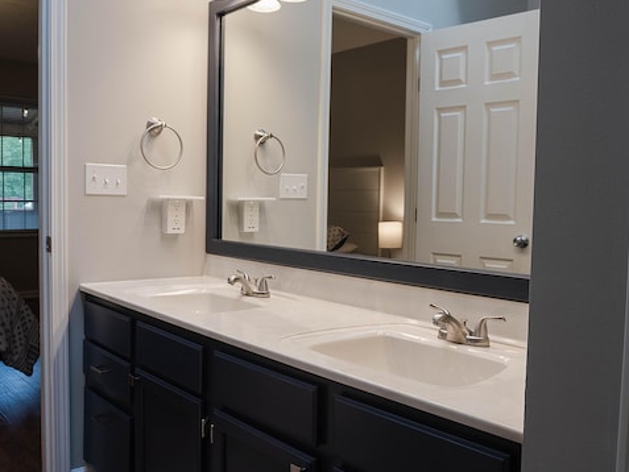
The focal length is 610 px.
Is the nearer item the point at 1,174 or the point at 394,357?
the point at 394,357

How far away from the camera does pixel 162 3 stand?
7.87 ft

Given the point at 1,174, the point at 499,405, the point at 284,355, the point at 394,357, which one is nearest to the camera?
the point at 499,405

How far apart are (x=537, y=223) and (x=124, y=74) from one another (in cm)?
191

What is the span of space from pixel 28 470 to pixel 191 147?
148 centimetres

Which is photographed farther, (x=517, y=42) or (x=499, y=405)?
(x=517, y=42)

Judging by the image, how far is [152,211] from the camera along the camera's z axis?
242cm

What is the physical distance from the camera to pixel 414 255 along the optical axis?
178 centimetres

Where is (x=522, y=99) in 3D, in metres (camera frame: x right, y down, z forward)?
(0.52, -0.34, 1.55)

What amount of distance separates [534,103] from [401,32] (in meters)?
0.54

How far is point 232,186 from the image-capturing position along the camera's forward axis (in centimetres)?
252

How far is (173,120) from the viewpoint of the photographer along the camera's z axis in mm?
2453

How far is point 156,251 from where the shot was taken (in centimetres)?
244

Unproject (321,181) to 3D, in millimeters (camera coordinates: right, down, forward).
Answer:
(23, -199, 2207)

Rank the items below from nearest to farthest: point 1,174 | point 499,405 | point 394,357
point 499,405
point 394,357
point 1,174

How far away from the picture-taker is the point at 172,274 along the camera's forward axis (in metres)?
2.50

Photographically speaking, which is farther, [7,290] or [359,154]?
[7,290]

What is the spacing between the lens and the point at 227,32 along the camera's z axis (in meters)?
2.49

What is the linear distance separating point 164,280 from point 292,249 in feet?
1.97

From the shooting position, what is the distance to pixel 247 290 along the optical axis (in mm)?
2168

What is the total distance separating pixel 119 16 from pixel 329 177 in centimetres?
102

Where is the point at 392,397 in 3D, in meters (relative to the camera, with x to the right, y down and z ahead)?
(0.14, 0.28, 1.08)

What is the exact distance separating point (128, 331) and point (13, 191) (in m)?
4.96
